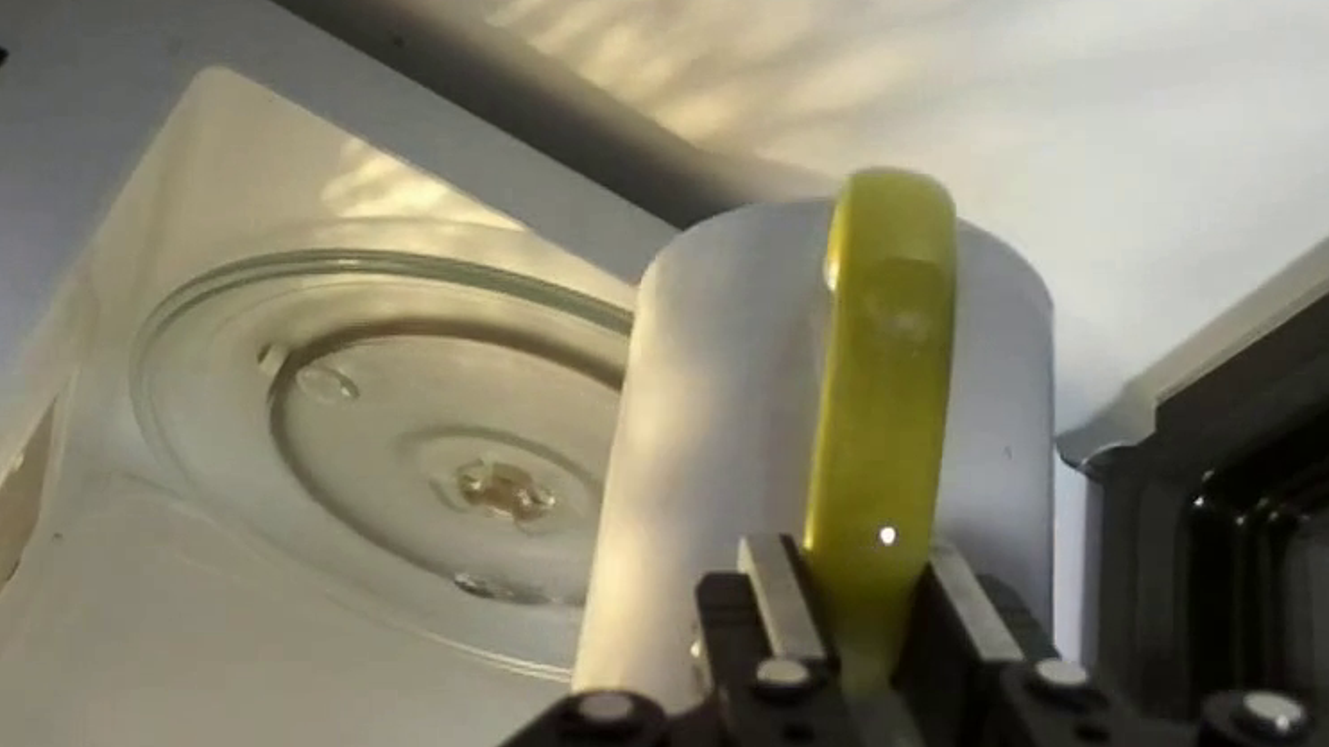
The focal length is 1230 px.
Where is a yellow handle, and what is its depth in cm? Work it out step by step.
Location: (892, 253)
Edges: (817, 426), (942, 437)
Span in the image = √((942 − 817)² + (437 − 426)²) = 125 px
Physical span ≈ 1.6 cm
Distance = focal length × physical span ÷ span in the image = 1230 × 1.6 ÷ 125 = 15.7 cm
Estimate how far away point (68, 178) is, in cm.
27.6
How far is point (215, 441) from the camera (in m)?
0.451
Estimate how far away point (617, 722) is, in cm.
11.9
